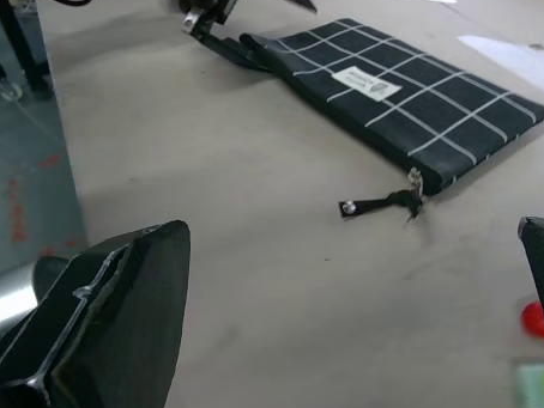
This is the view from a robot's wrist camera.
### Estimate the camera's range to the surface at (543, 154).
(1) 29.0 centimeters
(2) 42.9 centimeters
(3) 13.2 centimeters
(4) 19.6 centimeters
1

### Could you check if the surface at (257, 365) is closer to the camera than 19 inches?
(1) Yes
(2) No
1

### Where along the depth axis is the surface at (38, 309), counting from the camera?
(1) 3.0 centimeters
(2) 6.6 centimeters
2

